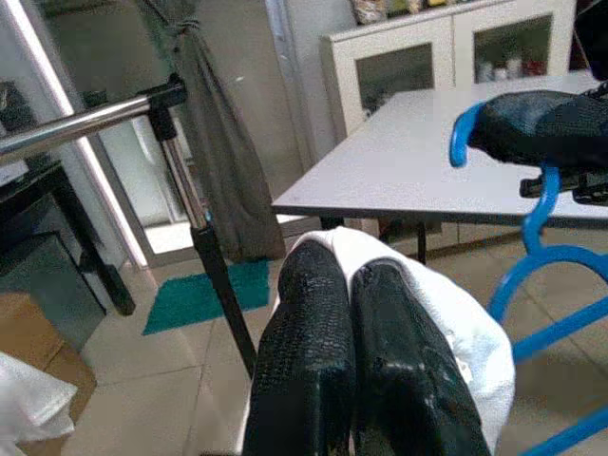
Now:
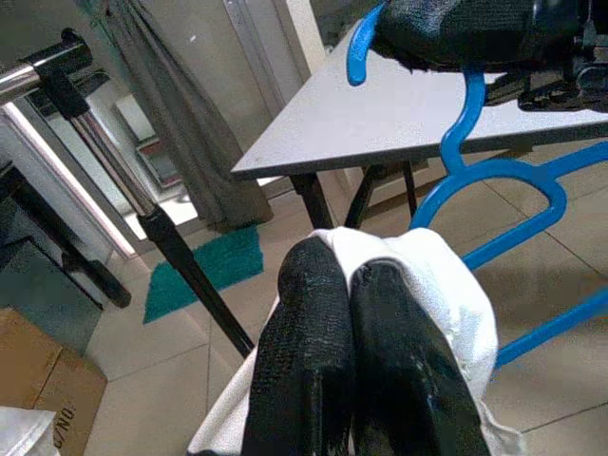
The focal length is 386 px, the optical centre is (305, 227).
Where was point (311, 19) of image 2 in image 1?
[354, 84]
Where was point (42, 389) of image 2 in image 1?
hidden
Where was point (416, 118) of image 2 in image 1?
[440, 187]
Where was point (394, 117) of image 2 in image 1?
[421, 183]
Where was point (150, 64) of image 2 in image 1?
[202, 97]
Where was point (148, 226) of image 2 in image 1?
[198, 238]
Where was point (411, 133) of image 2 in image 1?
[435, 199]
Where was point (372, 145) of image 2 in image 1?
[400, 204]
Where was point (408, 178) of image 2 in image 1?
[421, 239]
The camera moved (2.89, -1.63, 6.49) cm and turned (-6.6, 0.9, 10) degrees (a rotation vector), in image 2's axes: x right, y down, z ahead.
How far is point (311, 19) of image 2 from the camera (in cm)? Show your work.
Match in image 1: (354, 84)
Lens distortion: small
Without the rotation = (354, 84) rotated by (6.6, -0.9, -10) degrees = (319, 25)
Parallax in x = 319 - 311 = 8 px, too small to triangulate
Depth by eye ≈ 107.7 cm
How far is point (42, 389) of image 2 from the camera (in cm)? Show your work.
Match in image 1: hidden, so can't triangulate
Depth by eye ≈ 103.3 cm
